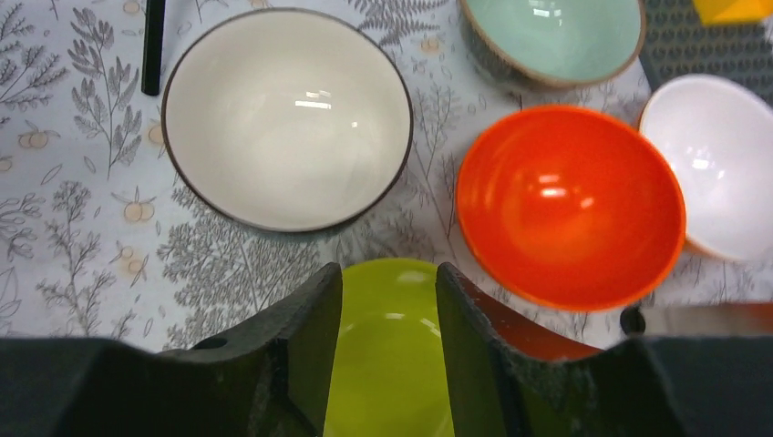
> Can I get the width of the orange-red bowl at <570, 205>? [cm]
Around 11.7 centimeters
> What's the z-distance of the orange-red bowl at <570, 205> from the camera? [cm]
Around 23.0 centimeters
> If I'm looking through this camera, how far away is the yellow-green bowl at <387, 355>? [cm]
Around 21.7 centimeters
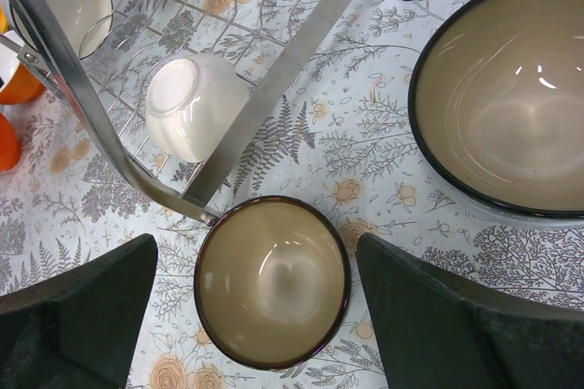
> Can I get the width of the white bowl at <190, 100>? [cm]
Around 7.6 centimeters
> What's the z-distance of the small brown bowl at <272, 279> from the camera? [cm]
Around 28.0 centimeters
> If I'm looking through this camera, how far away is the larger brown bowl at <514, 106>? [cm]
Around 20.9 centimeters
